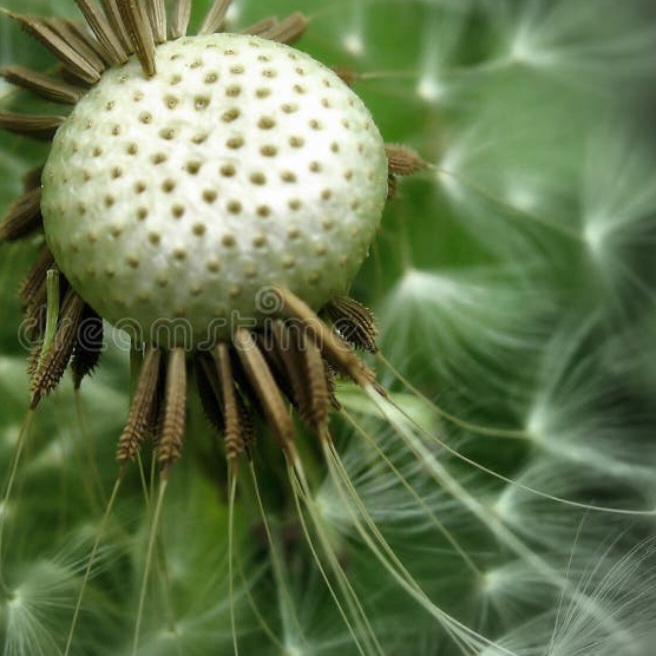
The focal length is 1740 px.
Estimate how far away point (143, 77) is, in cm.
5.2
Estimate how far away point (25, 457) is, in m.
0.057
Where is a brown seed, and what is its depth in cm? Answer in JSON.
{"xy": [174, 410], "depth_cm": 5.0}
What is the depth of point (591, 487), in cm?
5.6
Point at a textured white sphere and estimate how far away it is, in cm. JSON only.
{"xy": [212, 184], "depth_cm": 4.9}
